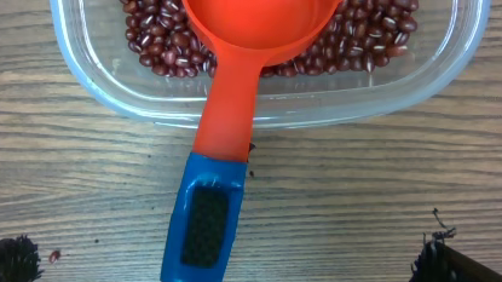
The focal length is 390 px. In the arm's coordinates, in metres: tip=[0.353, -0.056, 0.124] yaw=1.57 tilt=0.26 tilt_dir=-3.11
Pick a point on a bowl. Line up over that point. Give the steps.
Bowl: at (301, 101)
Where the gripper would land: (229, 196)
Gap right in the picture: about 0.028 m
Gap up in the picture: about 0.031 m
Picture right, in the arm's axes = (cos(yaw), sin(yaw)) = (cos(1.57), sin(1.57)) = (0.001, 1.000)
Picture up, in the arm's axes = (-sin(yaw), cos(yaw)) = (-1.000, 0.001)
Move = gap right * picture right + gap up * picture up = 0.028 * (0.001, 1.000) + 0.031 * (-1.000, 0.001) = (-0.031, 0.028) m
Goal = tip + move = (0.353, -0.056) + (-0.031, 0.028) = (0.322, -0.028) m
Distance to move = sqrt((-0.031)^2 + 0.028^2) = 0.042 m
Lined up before the move (within 0.02 m)? 0.042 >= 0.02, so no
